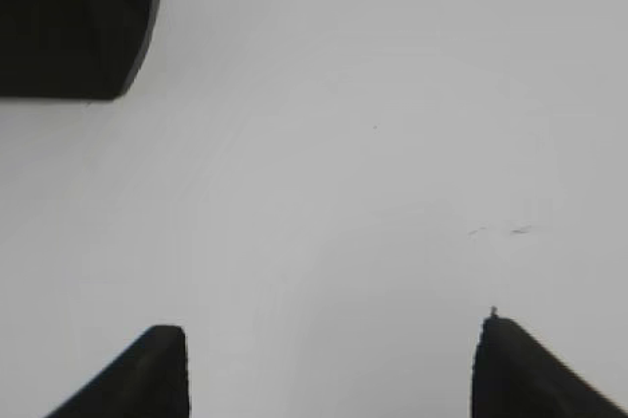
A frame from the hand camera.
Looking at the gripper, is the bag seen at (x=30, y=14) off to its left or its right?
left
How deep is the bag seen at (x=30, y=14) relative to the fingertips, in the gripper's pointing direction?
33.5 cm
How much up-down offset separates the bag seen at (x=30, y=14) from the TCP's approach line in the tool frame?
up 3.0 cm
